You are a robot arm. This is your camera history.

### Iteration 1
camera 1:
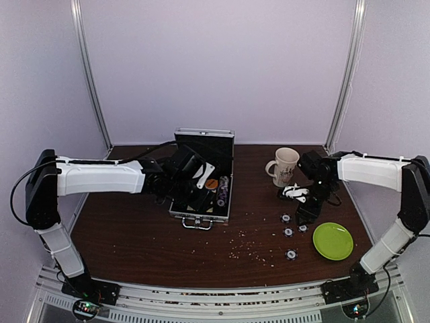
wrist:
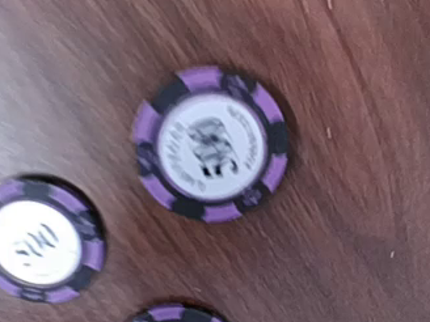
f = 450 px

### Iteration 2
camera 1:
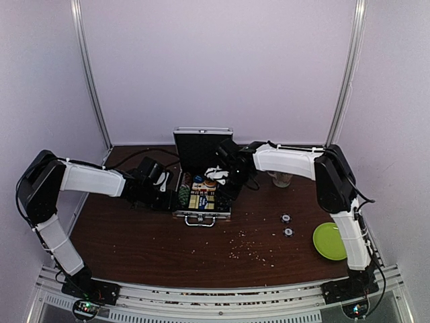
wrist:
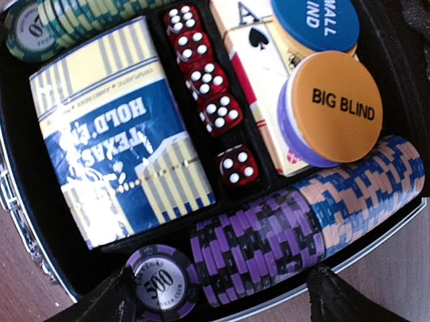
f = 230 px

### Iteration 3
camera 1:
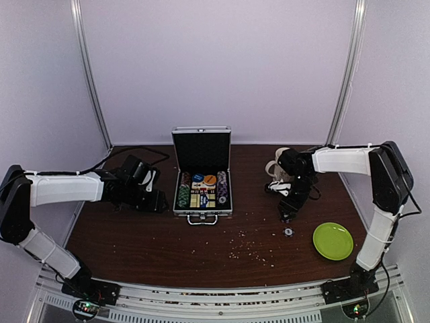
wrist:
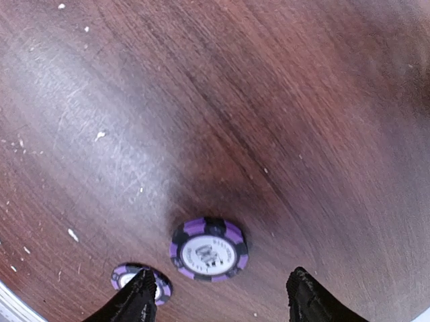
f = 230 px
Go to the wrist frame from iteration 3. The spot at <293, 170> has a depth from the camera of 0.098 m.
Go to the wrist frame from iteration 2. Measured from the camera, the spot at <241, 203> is 0.103 m away.
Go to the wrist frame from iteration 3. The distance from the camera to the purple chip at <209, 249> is 0.105 m.
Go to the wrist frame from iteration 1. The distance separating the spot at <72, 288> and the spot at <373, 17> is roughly 0.116 m.
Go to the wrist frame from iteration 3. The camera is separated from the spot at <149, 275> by 0.087 m.
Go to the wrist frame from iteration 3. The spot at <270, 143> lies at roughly 0.094 m from the camera.
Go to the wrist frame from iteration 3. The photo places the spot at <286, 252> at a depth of 0.114 m.
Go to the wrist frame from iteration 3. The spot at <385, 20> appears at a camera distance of 0.073 m.
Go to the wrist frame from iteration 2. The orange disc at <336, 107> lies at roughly 0.082 m from the camera.
